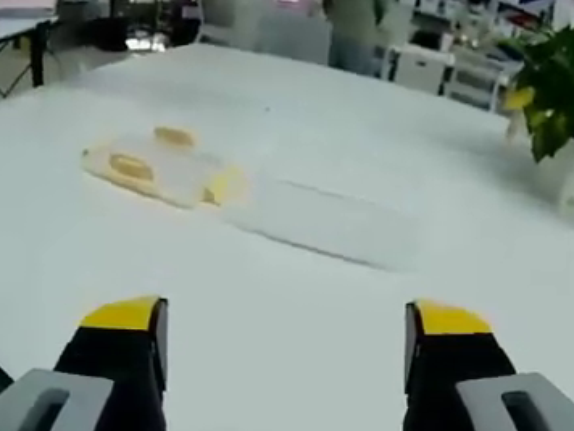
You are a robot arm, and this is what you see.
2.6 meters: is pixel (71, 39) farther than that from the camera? yes
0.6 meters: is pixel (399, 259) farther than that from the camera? no
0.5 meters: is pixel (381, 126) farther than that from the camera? yes
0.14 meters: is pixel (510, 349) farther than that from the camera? yes
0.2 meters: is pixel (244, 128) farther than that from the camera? yes
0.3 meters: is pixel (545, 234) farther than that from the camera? yes
